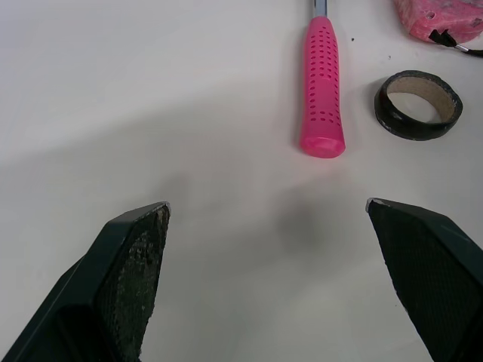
Side to side, the width of the black tape roll is about four centimetres.
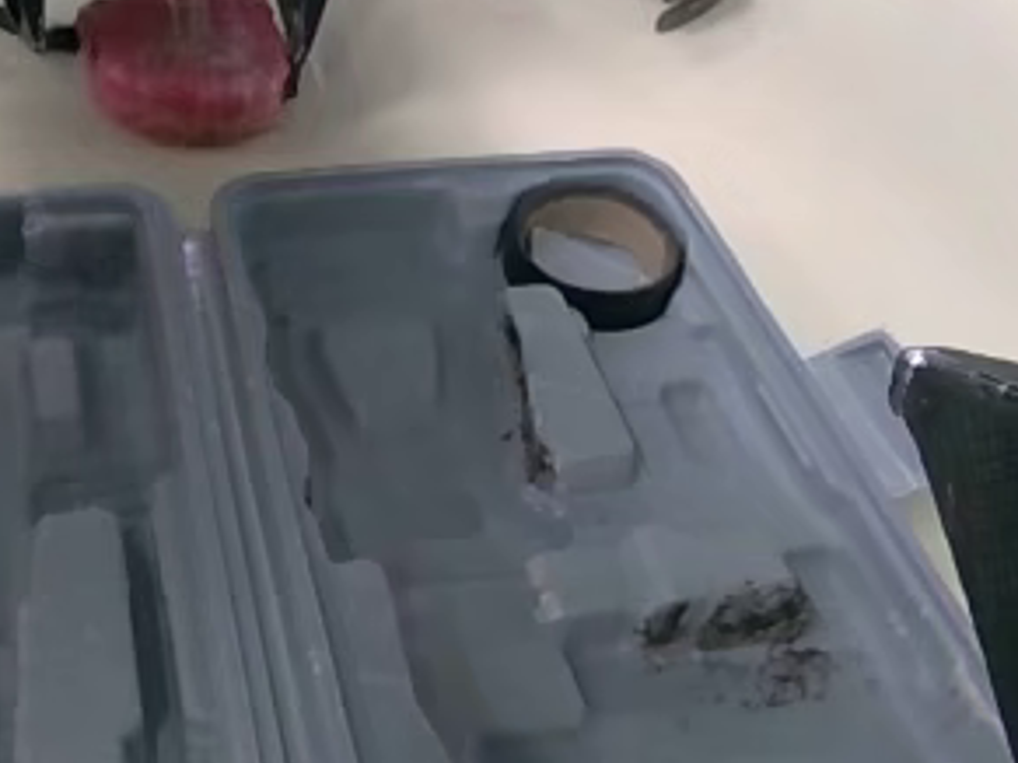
Side to side, the width of the tape roll is about four centimetres.
